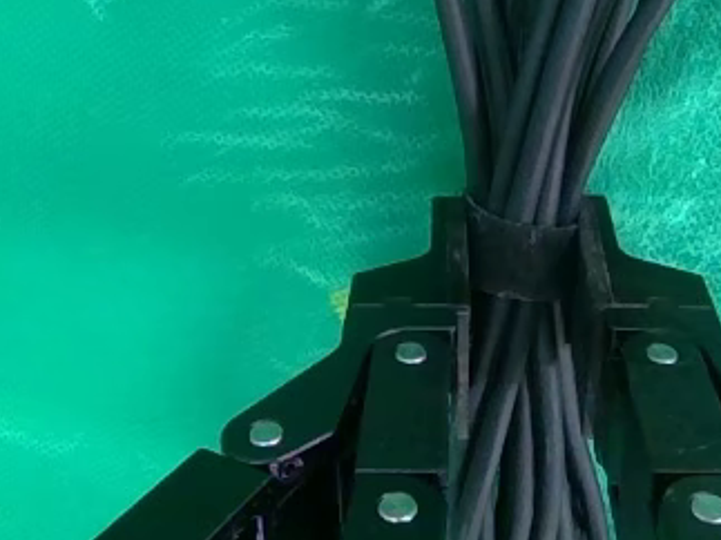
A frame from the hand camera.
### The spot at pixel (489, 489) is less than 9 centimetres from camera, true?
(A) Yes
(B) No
B

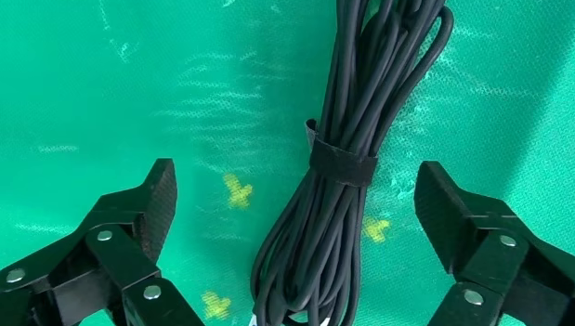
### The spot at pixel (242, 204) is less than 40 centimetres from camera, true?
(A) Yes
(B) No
A

